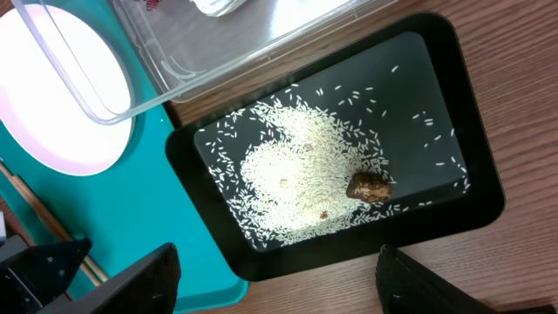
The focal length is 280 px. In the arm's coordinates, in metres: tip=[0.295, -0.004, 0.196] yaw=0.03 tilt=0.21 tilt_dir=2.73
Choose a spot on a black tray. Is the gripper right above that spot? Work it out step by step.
Black tray: at (421, 36)
Spot straight below the gripper: (316, 125)
Gap right in the picture ≈ 0.083 m
Gap up in the picture ≈ 0.082 m
Picture right, in the arm's axes = (cos(yaw), sin(yaw)) = (cos(0.03), sin(0.03)) = (1.000, 0.030)
Picture up, in the arm's axes = (-sin(yaw), cos(yaw)) = (-0.030, 1.000)
Move = gap right × picture right + gap up × picture up = 0.083 × (1.000, 0.030) + 0.082 × (-0.030, 1.000) = (0.081, 0.084) m
Goal = tip + move = (0.295, -0.004) + (0.081, 0.084) = (0.376, 0.080) m
Distance to move = √(0.081² + 0.084²) = 0.117 m
Lined up (within 0.02 m)? 0.117 ≥ 0.02, so no
